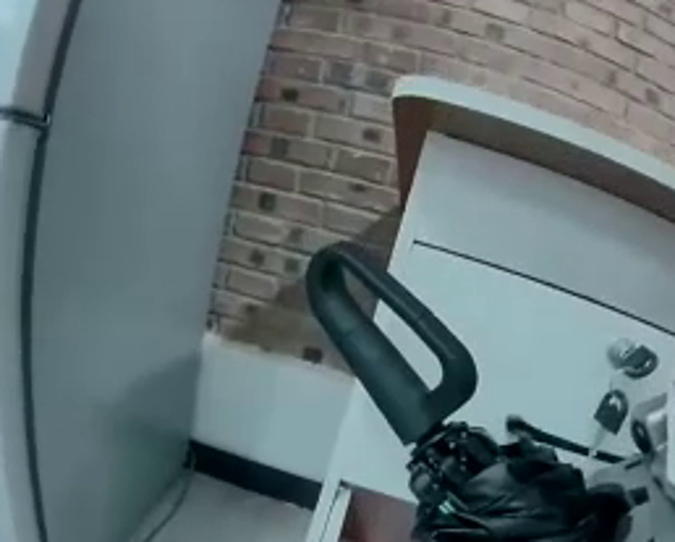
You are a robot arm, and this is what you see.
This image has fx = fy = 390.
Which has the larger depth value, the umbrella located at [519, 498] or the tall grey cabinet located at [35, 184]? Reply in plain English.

Of the umbrella located at [519, 498] and the tall grey cabinet located at [35, 184], the more distant from the viewpoint is the tall grey cabinet.

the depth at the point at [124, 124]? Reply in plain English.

From where the picture was taken, the point at [124, 124] is about 433 mm away.

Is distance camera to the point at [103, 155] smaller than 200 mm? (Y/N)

N

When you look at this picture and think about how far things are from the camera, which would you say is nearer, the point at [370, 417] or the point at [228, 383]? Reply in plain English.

Between the point at [370, 417] and the point at [228, 383], the one closer to the camera is the point at [370, 417].

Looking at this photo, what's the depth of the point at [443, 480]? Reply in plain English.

The point at [443, 480] has a depth from the camera of 168 mm.

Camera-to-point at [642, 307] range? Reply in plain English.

From where the picture was taken, the point at [642, 307] is about 234 mm away.

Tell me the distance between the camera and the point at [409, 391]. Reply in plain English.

The photo places the point at [409, 391] at a depth of 196 mm.

